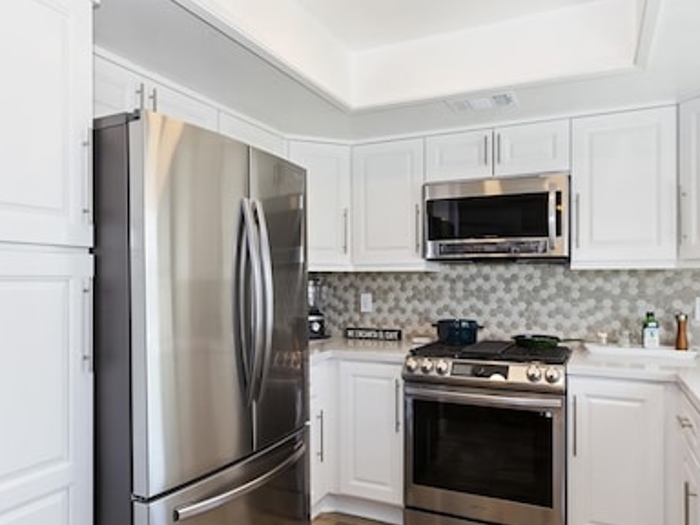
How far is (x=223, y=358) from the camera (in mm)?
1706

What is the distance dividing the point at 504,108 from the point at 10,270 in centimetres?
224

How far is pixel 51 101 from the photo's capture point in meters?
1.46

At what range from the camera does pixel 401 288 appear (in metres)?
3.47

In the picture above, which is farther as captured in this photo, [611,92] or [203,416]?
[611,92]

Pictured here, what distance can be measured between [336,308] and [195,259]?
6.97 ft

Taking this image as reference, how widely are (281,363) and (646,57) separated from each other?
71.5 inches

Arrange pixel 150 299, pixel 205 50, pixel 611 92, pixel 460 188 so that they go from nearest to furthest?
pixel 150 299 < pixel 205 50 < pixel 611 92 < pixel 460 188

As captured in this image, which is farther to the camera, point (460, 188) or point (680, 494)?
point (460, 188)

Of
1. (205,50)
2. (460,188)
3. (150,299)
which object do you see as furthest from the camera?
(460,188)

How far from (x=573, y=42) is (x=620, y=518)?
2089mm

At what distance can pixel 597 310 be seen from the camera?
2.94 meters

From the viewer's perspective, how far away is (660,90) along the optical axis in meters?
2.42

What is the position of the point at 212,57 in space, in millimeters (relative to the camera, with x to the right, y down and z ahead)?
(-535, -791, 2069)

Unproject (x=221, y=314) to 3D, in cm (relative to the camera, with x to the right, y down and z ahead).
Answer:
(-42, 17, 171)

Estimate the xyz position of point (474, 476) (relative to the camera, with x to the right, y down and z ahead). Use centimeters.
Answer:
(61, 106, 255)

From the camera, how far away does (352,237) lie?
3268 mm

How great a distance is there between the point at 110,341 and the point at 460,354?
168 cm

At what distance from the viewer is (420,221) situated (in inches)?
121

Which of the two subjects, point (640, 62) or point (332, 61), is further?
point (332, 61)

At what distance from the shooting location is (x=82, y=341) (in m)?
1.50

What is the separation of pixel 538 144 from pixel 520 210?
363 millimetres

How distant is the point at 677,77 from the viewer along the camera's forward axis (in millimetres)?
2262
